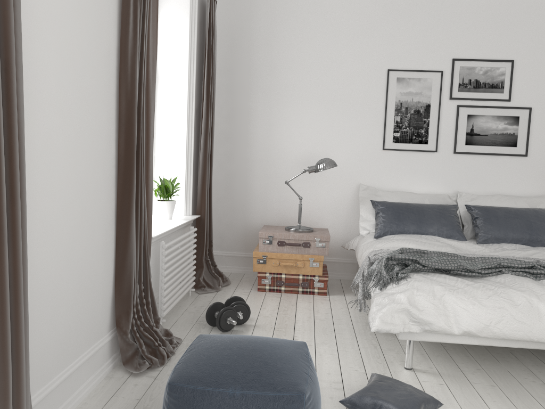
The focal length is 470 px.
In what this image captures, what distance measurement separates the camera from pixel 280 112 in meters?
4.89

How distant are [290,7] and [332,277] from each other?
2811 millimetres

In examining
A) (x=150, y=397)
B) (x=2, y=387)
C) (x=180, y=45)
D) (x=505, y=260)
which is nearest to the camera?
(x=2, y=387)

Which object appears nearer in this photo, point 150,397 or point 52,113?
point 52,113

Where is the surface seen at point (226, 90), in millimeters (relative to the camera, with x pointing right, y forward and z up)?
(-480, 4918, 1189)

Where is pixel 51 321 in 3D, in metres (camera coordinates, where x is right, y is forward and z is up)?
(-0.93, 2.00, -0.50)

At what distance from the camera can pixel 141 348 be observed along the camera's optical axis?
8.66ft

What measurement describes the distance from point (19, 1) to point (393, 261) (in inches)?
96.5

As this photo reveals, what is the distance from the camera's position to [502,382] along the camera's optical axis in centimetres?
267

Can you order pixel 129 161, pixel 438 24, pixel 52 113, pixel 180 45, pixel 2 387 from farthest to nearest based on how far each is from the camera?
pixel 438 24 → pixel 180 45 → pixel 129 161 → pixel 52 113 → pixel 2 387

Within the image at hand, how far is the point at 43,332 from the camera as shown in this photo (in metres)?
1.93

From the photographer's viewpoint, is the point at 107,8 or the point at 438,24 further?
the point at 438,24

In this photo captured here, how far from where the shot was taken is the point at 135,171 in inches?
103

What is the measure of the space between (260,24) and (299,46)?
47cm

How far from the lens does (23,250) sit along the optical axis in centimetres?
154

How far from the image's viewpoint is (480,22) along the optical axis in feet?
15.3

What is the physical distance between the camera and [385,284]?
300cm

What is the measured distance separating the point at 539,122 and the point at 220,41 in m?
3.32

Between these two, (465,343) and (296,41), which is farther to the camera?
(296,41)

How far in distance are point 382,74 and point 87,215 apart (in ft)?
11.5

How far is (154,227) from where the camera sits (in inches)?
135

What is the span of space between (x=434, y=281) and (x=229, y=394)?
5.20ft

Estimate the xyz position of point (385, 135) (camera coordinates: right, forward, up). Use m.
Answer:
(1.15, 4.82, 0.71)
